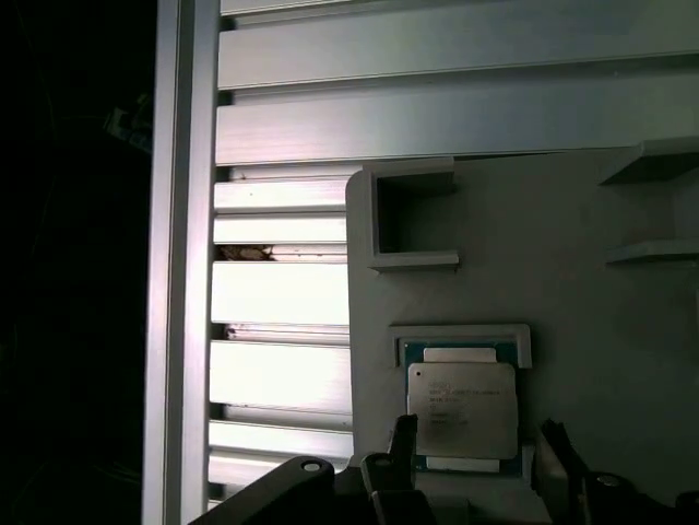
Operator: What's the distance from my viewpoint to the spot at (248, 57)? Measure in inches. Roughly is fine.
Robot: 9 in
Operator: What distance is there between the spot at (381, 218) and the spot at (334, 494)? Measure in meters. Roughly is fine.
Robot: 0.10 m
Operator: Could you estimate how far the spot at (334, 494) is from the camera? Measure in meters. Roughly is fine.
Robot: 0.10 m
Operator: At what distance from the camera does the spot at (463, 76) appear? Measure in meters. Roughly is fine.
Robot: 0.19 m
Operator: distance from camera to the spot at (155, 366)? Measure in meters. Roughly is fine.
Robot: 0.22 m
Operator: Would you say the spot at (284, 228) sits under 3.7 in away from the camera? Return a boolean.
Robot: false
